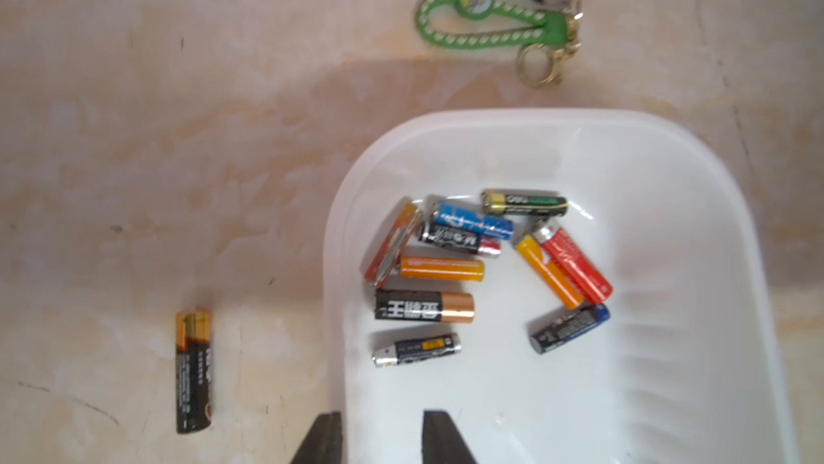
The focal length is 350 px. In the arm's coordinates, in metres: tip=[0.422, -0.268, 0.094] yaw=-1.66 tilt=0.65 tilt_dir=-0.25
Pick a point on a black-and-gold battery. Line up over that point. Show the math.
Black-and-gold battery: at (193, 356)
Going straight down, the gripper lands at: (359, 371)
Gap right in the picture ≈ -0.074 m
Gap up in the picture ≈ 0.009 m
Picture right, in the arm's axes = (cos(yaw), sin(yaw)) = (cos(-1.66), sin(-1.66)) = (-0.089, -0.996)
Picture up, in the arm's axes = (-sin(yaw), cos(yaw)) = (0.996, -0.089)
Move = gap right · picture right + gap up · picture up = -0.074 · (-0.089, -0.996) + 0.009 · (0.996, -0.089) = (0.016, 0.073) m
Goal = tip + move = (0.422, -0.268) + (0.016, 0.073) = (0.438, -0.195) m
Length of the move = √(0.016² + 0.073²) = 0.075 m
Lined up before moving (within 0.02 m)? 0.075 ≥ 0.02, so no
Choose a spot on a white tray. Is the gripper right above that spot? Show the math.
White tray: at (629, 436)
Going straight down, the gripper lands at: (359, 371)
Gap right in the picture ≈ 0.141 m
Gap up in the picture ≈ -0.034 m
Picture right, in the arm's axes = (cos(yaw), sin(yaw)) = (cos(-1.66), sin(-1.66)) = (-0.089, -0.996)
Picture up, in the arm's axes = (-sin(yaw), cos(yaw)) = (0.996, -0.089)
Move = gap right · picture right + gap up · picture up = 0.141 · (-0.089, -0.996) + (-0.034) · (0.996, -0.089) = (-0.046, -0.137) m
Goal = tip + move = (0.422, -0.268) + (-0.046, -0.137) = (0.376, -0.405) m
Length of the move = √((-0.046)² + (-0.137)²) = 0.145 m
Lined up (within 0.02 m)? 0.145 ≥ 0.02, so no
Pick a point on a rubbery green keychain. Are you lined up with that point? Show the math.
Rubbery green keychain: at (549, 31)
Going straight down, the gripper lands at: (359, 371)
Gap right in the picture ≈ 0.108 m
Gap up in the picture ≈ 0.174 m
Picture right, in the arm's axes = (cos(yaw), sin(yaw)) = (cos(-1.66), sin(-1.66)) = (-0.089, -0.996)
Picture up, in the arm's axes = (-sin(yaw), cos(yaw)) = (0.996, -0.089)
Move = gap right · picture right + gap up · picture up = 0.108 · (-0.089, -0.996) + 0.174 · (0.996, -0.089) = (0.164, -0.123) m
Goal = tip + move = (0.422, -0.268) + (0.164, -0.123) = (0.586, -0.391) m
Length of the move = √(0.164² + (-0.123)²) = 0.205 m
Lined up (within 0.02 m)? 0.205 ≥ 0.02, so no
